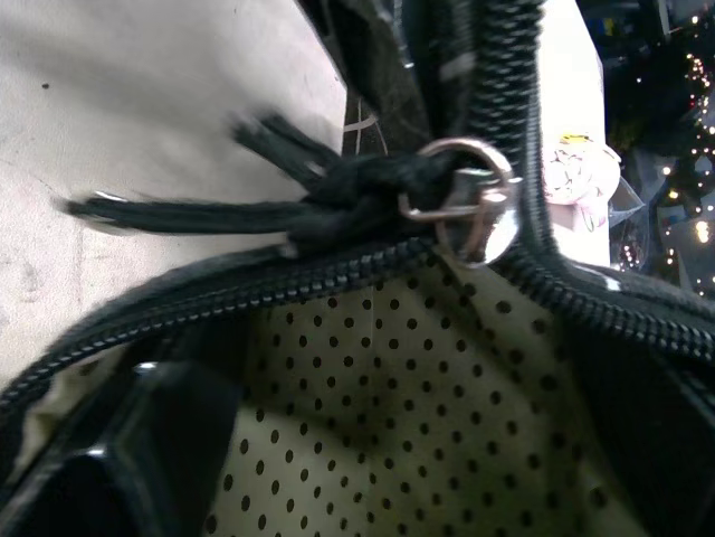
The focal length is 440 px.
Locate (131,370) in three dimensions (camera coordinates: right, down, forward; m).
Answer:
(-0.030, 0.014, 0.060)

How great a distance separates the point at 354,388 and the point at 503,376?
3.4cm

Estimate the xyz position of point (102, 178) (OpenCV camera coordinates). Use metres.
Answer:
(-0.067, -0.024, 0.118)

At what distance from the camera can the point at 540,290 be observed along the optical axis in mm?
58

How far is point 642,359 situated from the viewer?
6.5 centimetres

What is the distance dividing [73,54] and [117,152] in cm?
2.8

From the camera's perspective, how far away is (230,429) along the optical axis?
3.16 inches

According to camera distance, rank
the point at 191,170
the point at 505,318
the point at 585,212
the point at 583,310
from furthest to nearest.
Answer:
the point at 585,212
the point at 191,170
the point at 505,318
the point at 583,310

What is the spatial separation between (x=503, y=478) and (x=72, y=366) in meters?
0.079

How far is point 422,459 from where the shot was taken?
94mm

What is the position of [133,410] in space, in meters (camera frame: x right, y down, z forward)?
(-0.028, 0.018, 0.056)

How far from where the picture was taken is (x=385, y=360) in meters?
0.102

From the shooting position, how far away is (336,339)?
0.106 m

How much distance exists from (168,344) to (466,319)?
5.8 cm

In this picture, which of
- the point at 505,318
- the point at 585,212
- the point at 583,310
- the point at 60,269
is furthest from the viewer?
the point at 585,212

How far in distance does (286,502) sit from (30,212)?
3.68 inches

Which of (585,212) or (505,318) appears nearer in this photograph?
(505,318)

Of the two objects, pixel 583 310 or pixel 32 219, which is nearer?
pixel 583 310

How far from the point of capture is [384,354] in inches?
4.03

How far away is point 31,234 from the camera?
106 mm

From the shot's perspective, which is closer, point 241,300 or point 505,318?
point 241,300

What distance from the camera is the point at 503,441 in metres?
0.086

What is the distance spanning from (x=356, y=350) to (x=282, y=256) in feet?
0.150
